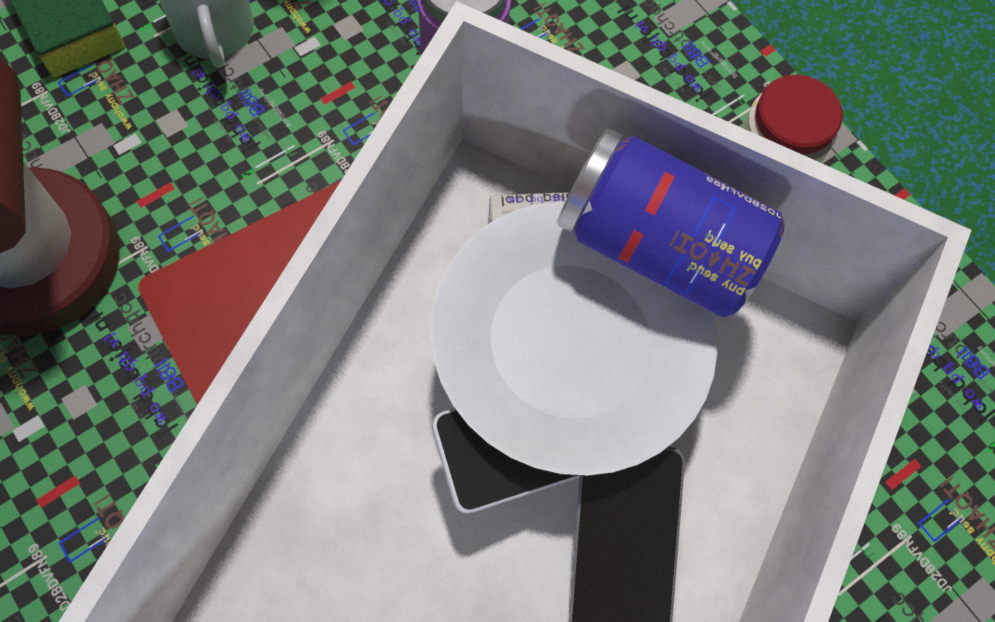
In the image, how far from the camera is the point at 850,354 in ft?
2.720

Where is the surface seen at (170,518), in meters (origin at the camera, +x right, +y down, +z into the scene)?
(-0.206, 0.131, 0.645)

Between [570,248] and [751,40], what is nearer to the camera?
[570,248]

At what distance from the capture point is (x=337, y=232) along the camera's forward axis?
27.52 inches

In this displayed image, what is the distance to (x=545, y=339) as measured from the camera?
2.509 ft

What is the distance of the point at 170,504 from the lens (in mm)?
635

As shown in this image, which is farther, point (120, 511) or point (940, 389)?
point (940, 389)

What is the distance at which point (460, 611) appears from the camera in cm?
76.0

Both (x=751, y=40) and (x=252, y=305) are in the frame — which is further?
(x=751, y=40)

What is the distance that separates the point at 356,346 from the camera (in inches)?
32.73

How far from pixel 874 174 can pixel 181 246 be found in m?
0.610

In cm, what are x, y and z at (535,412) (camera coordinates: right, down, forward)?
(2.7, 7.4, 74.2)

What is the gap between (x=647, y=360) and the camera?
76.7 centimetres

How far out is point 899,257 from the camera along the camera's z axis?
74.9 centimetres

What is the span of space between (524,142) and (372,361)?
0.223 metres

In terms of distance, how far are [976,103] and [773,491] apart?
1.149 metres

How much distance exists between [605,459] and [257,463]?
26.1 cm
